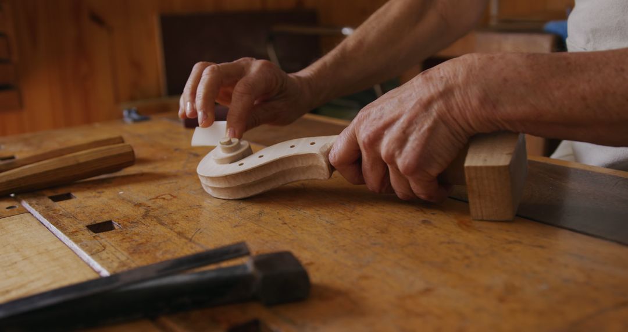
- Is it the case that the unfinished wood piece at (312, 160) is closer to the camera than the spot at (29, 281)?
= No
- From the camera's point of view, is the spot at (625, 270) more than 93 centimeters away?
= No
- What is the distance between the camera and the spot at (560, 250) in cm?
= 56.7
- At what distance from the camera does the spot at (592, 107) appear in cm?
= 58.3
